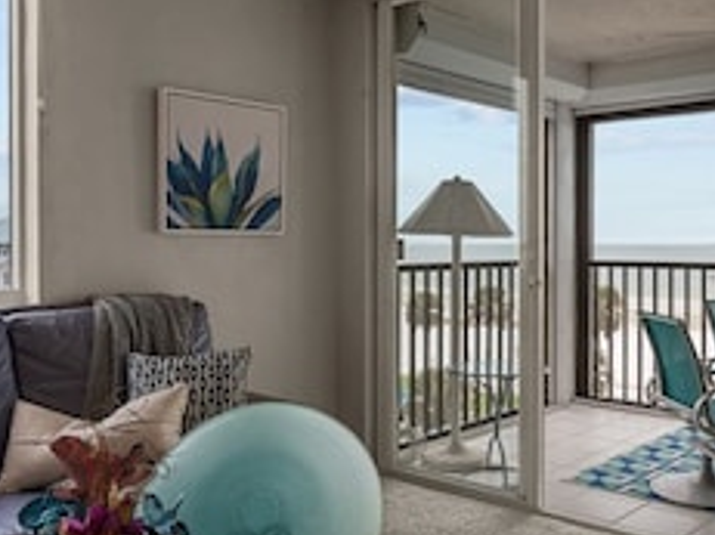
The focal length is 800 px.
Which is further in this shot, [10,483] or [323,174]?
[323,174]

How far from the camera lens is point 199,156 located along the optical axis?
3760 mm

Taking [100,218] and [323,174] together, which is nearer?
[100,218]

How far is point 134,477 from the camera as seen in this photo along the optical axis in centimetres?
138

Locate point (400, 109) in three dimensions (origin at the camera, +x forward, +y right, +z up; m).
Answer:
(4.15, 0.25, 0.83)

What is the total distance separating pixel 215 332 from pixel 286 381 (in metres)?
0.50

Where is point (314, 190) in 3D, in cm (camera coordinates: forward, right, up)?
(428, -19, 41)

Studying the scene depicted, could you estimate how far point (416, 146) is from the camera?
13.5ft

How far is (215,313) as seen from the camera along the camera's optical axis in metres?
3.91

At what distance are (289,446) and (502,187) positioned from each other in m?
2.56

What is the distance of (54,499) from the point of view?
4.51 ft

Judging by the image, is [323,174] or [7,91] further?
[323,174]

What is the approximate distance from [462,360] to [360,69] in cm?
167

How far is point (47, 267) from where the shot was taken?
11.1 ft

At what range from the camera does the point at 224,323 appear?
3.94 m

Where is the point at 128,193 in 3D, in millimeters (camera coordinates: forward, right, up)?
(3591, -903, 322)

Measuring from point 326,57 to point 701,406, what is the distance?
8.50 feet

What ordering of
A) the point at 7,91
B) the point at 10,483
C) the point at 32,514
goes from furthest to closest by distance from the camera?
the point at 7,91 > the point at 10,483 > the point at 32,514

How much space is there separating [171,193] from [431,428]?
1.80 meters

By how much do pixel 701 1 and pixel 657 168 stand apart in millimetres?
1694

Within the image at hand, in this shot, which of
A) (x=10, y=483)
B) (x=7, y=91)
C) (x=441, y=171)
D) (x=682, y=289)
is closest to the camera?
(x=10, y=483)

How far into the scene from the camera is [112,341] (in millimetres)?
3169

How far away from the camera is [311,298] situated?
169 inches
